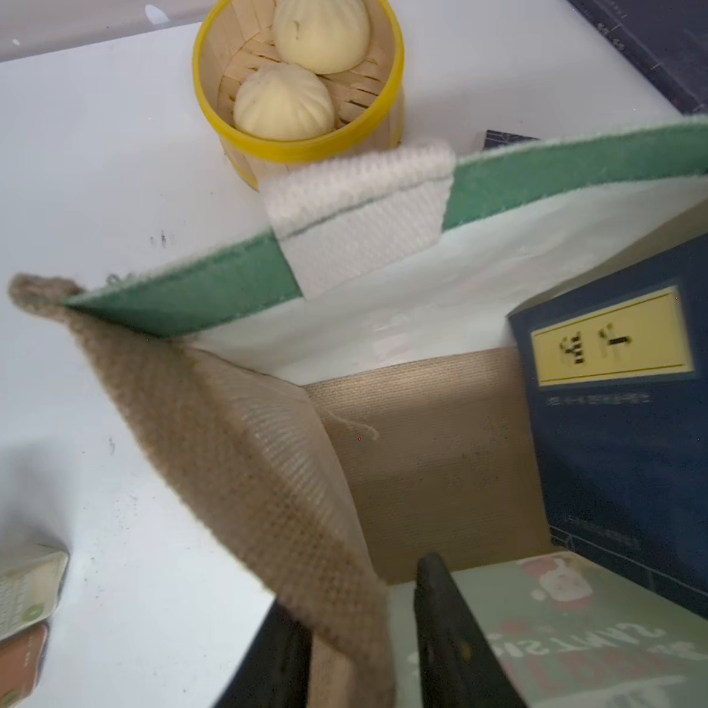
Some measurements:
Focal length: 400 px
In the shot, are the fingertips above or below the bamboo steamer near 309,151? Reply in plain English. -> In the shot, the fingertips are below the bamboo steamer near 309,151.
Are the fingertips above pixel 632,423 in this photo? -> No.
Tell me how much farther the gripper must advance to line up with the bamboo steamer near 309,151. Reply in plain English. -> Looking down the gripper's axis, the fingertips are behind the bamboo steamer near 309,151 by 0.254 m.
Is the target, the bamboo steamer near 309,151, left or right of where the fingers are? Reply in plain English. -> For alignment with the bamboo steamer near 309,151, the direction of travel is left.
